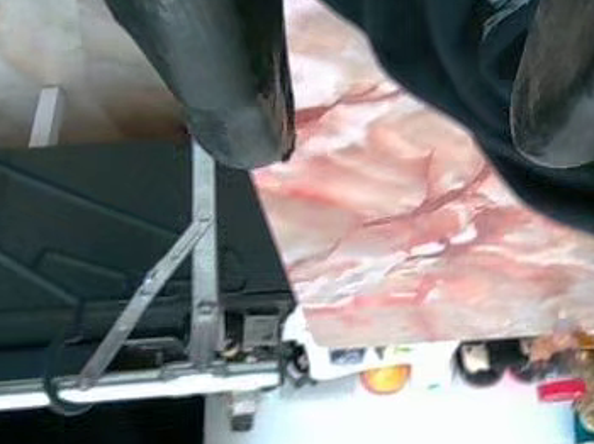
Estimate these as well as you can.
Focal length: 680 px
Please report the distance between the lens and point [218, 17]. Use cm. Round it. 6cm.
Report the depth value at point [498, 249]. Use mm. 442mm.
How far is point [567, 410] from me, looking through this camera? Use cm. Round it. 136cm.
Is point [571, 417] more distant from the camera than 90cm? Yes.
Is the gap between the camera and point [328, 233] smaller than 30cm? No.
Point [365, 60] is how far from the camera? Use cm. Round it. 25cm.
